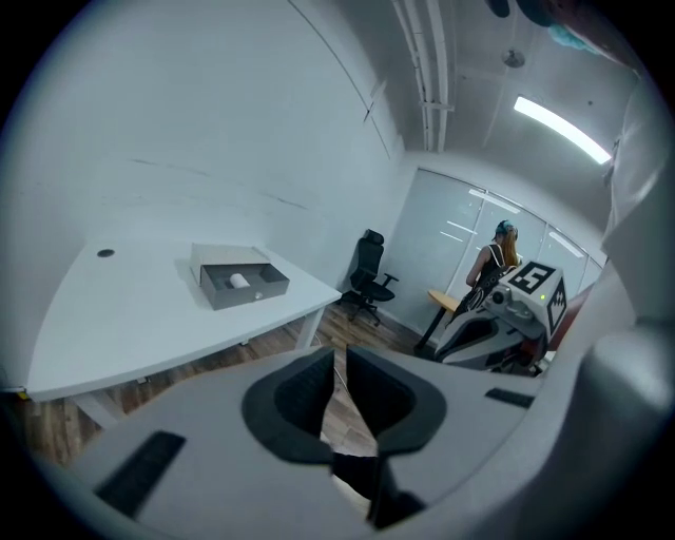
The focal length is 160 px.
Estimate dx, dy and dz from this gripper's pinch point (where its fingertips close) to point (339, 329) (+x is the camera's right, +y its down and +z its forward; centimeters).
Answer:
(-1.5, 59.4, 153.7)

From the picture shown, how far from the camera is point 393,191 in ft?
7.528

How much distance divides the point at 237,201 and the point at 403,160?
101.28 inches

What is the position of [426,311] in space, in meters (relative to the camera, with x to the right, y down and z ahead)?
(1.301, 0.631, 2.166)

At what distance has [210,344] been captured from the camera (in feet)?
0.725

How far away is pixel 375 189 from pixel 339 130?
1.001 metres

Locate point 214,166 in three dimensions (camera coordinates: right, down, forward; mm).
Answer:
(-507, -421, 476)

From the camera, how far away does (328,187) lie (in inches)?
44.64

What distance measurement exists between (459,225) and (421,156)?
122.6 centimetres

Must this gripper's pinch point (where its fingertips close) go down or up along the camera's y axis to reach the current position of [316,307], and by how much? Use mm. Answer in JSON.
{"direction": "down", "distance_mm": 74}

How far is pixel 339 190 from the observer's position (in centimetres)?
125.3

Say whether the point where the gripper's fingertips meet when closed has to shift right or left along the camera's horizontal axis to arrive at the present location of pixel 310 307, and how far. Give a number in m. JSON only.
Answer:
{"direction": "left", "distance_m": 0.099}

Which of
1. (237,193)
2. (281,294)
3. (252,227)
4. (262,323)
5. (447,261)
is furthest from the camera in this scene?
(447,261)

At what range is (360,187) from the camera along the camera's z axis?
4.941 feet

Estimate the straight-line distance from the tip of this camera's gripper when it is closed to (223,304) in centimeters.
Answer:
33.9

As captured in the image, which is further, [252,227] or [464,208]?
[464,208]

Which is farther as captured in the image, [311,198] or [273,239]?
[311,198]

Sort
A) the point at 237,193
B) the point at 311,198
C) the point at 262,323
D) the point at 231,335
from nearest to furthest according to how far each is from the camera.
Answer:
the point at 231,335 → the point at 262,323 → the point at 237,193 → the point at 311,198

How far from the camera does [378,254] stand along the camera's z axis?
2.261 metres

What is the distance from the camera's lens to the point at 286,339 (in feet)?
4.011

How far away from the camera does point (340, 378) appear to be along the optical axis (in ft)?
3.397

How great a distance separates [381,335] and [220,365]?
5.436 ft

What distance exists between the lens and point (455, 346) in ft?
0.531

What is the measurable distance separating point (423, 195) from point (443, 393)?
2.638 meters

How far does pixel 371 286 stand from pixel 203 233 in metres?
1.902

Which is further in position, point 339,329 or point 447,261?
point 447,261

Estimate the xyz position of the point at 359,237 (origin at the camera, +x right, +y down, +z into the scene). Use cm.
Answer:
(25.4, -41.9, 204.6)
